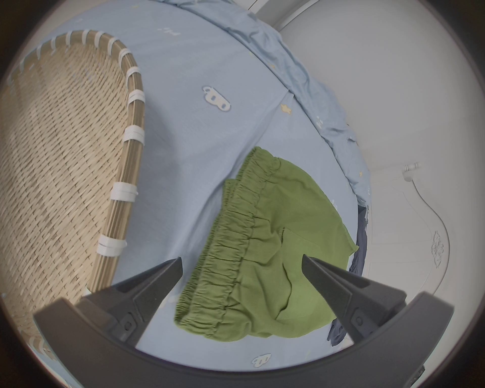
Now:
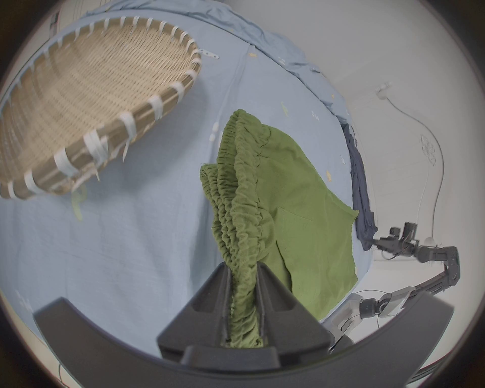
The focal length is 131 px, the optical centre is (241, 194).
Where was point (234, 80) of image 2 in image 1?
[234, 162]
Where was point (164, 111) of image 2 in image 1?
moved
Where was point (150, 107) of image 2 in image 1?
moved
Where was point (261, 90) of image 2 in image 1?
hidden
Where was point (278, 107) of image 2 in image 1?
hidden
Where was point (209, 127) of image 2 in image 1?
hidden
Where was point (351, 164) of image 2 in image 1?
[353, 257]
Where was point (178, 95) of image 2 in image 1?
moved
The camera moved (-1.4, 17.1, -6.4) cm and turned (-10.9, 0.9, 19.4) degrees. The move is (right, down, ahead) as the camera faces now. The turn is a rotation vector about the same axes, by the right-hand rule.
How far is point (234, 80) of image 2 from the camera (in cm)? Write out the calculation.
Match in image 1: (234, 162)
Lens distortion: too large to triangulate
Estimated depth ~ 21.6 cm
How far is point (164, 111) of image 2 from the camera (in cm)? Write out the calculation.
Match in image 1: it moved, so can't triangulate
Estimated depth ~ 7.8 cm
